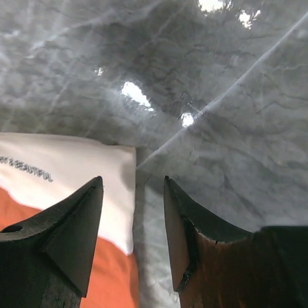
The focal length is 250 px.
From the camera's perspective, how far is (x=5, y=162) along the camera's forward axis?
22.0cm

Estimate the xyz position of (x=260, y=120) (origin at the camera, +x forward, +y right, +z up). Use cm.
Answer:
(12.0, 4.9, 1.6)

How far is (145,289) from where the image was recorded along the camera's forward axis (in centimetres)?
19.3

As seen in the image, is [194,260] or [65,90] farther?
[65,90]

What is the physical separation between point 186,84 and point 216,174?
0.051 meters

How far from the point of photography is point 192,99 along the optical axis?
13.1 cm

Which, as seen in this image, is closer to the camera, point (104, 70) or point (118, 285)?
point (104, 70)

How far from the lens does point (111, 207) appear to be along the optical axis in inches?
6.88

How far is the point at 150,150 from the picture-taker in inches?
6.02

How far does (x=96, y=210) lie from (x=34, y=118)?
0.109m

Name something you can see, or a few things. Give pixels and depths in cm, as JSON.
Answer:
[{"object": "bare marble table", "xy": [220, 96], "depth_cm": 12.5}, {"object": "waistband", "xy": [46, 163], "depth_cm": 19.6}]

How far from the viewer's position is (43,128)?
19.3 cm

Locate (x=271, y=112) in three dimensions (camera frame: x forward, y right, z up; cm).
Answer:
(11.6, 5.3, 1.9)

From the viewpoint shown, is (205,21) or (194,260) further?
(205,21)

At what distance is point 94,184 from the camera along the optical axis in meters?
0.130

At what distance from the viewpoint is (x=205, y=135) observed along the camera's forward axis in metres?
0.134

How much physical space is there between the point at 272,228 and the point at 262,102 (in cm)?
9.4

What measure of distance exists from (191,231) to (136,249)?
12.1 centimetres
